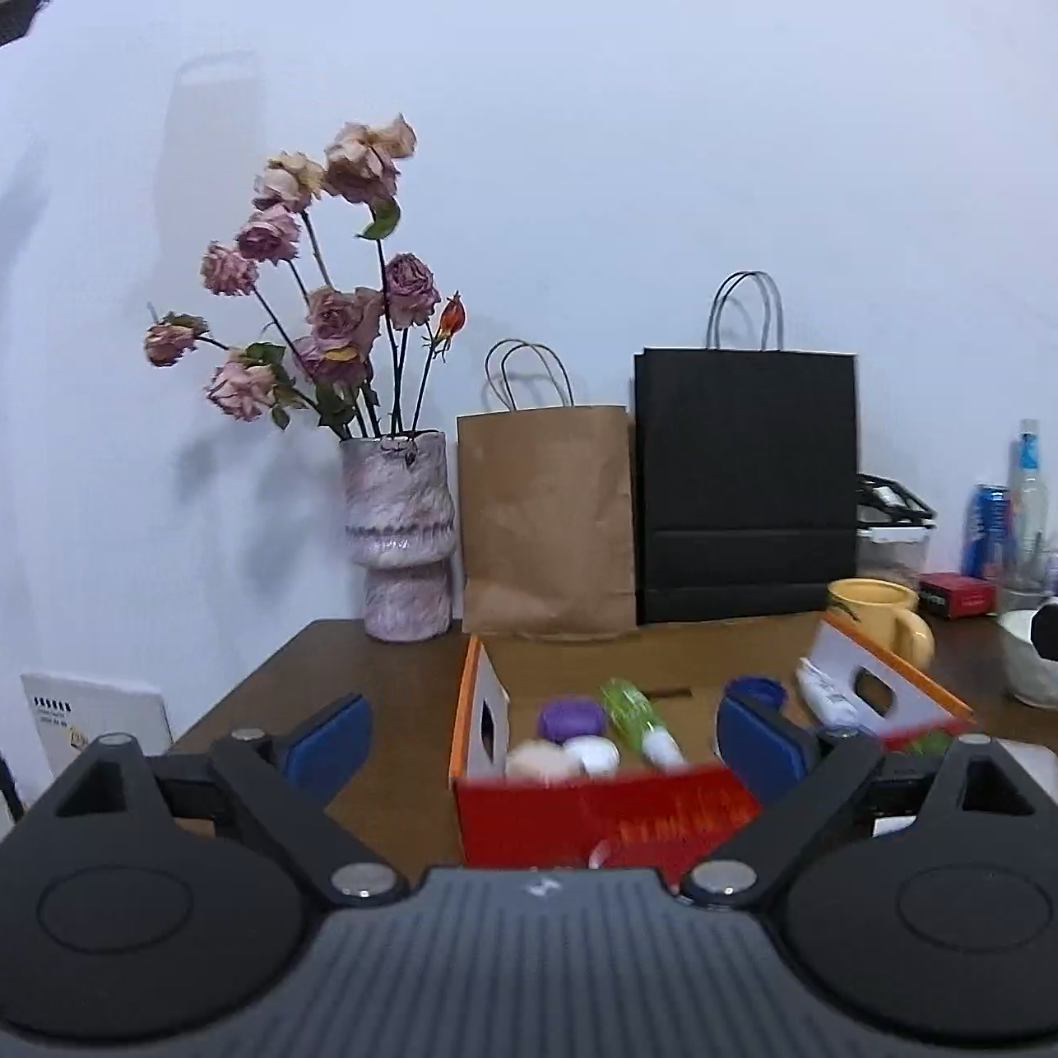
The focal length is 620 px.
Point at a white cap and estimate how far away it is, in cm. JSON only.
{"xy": [661, 752], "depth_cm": 41.5}
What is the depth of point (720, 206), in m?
0.68
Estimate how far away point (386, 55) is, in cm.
64.8
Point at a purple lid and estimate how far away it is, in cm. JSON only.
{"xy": [565, 718], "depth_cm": 46.9}
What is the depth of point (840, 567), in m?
0.65
